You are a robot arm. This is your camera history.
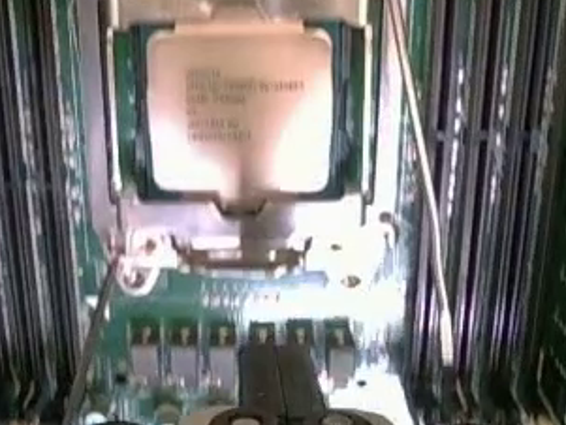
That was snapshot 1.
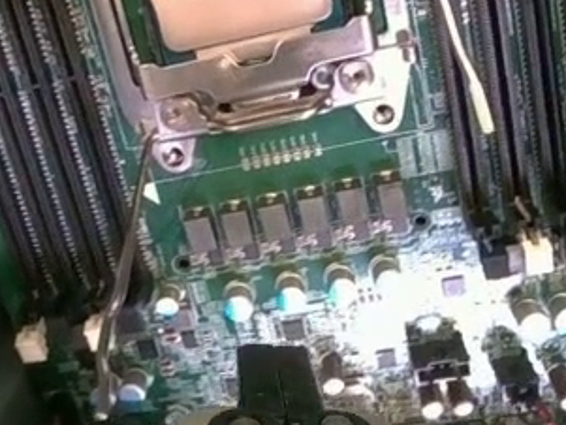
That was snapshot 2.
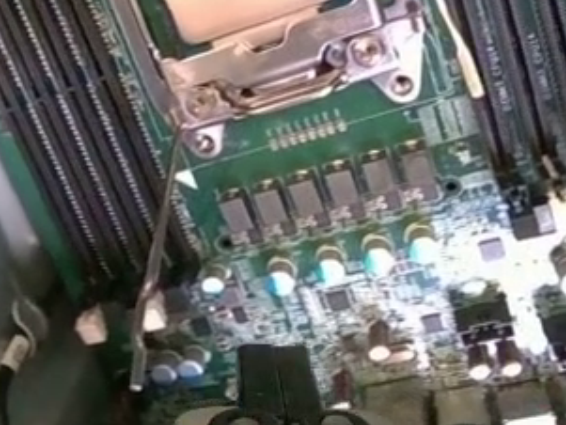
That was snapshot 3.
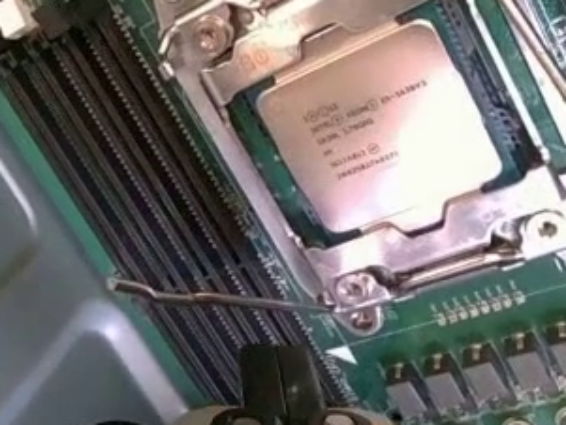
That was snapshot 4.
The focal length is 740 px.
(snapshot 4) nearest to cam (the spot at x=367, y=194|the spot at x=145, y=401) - The spot at x=367, y=194
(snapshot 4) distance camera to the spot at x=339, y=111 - 15.9 cm
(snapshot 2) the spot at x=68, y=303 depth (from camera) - 20.5 cm
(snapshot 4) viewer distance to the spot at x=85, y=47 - 17.0 cm
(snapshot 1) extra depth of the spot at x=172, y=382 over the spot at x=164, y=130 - 3.6 cm
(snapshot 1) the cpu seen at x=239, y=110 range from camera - 17.0 cm
